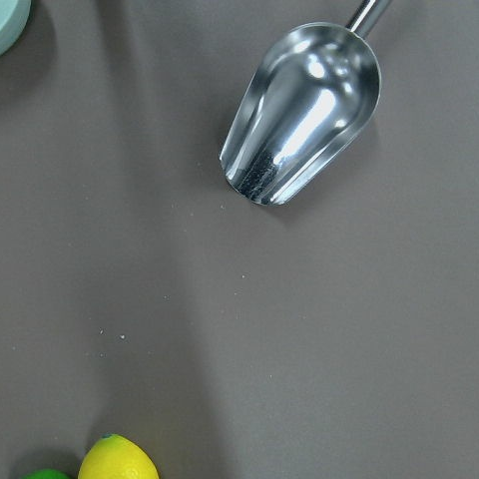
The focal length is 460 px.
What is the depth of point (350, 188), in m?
0.391
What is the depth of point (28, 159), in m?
0.421
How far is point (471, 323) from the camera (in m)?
0.377
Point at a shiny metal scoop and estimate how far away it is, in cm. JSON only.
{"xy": [312, 95], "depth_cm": 37.4}
